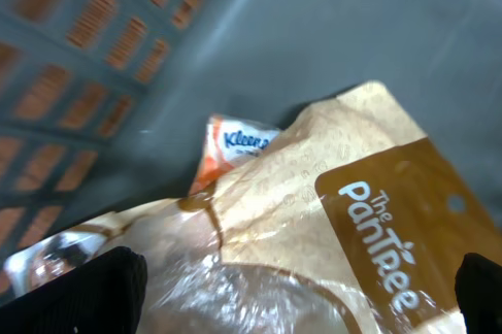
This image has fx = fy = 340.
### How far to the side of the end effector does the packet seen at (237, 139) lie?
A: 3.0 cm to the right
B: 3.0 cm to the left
B

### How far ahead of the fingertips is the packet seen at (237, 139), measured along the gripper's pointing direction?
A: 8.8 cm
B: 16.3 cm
A

